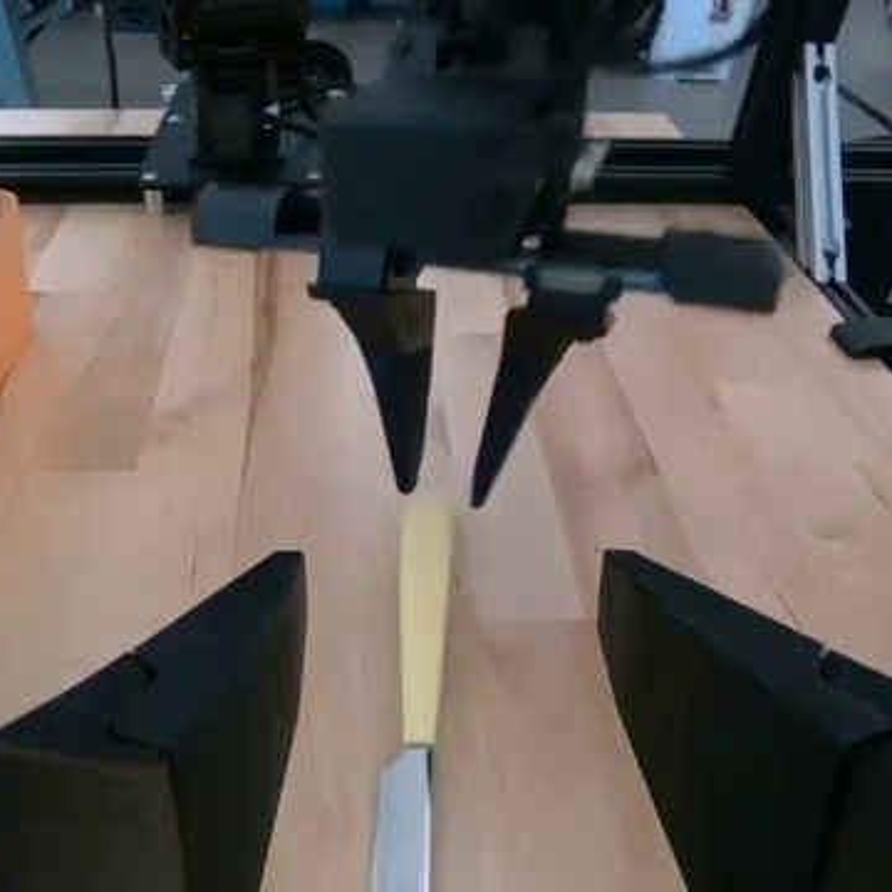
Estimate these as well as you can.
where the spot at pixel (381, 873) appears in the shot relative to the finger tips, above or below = below
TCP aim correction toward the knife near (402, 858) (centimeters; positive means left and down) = (0.5, 13.0)
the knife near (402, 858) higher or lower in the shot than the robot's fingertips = lower
